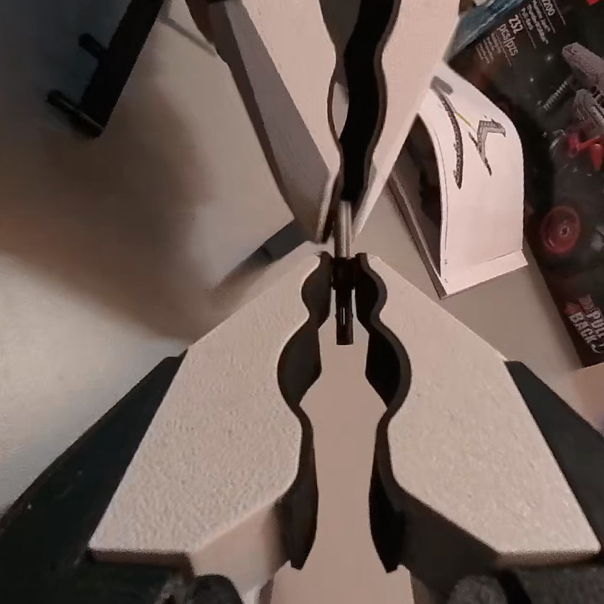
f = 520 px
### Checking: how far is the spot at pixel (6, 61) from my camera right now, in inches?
6.3in

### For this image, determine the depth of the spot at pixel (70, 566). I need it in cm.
6.4cm

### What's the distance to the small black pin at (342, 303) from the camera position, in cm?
13.8cm

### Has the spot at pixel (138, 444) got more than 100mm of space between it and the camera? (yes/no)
No

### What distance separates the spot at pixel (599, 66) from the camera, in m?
0.334m

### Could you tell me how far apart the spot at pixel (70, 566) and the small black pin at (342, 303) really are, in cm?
8.9cm

